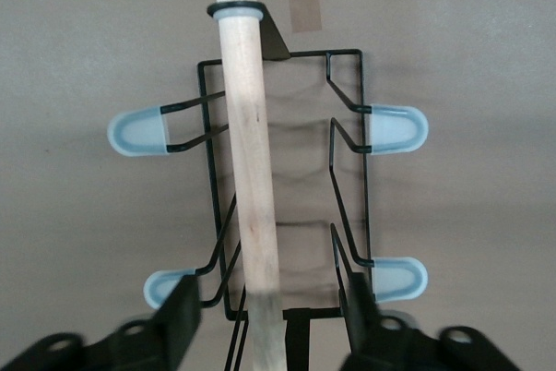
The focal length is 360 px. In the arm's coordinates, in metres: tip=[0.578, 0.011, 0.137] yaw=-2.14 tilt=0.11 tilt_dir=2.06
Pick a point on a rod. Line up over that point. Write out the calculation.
Rod: pixel (248, 159)
Where the gripper would land: (274, 288)
Error right in the image ~ -0.003 m
Error up in the image ~ 0.067 m
Image right, in the arm's axes = (cos(yaw), sin(yaw)) = (cos(-2.14), sin(-2.14)) = (-0.539, -0.842)
Image up, in the arm's axes = (-sin(yaw), cos(yaw)) = (0.842, -0.539)
Move = error right * image right + error up * image up = -0.003 * (-0.539, -0.842) + 0.067 * (0.842, -0.539) = (0.058, -0.034) m
Target = tip + move = (0.578, 0.011) + (0.058, -0.034) = (0.636, -0.023) m
Distance to move = sqrt(0.058**2 + (-0.034)**2) = 0.067 m
Lined up to begin with (within 0.02 m)? 0.067 >= 0.02, so no
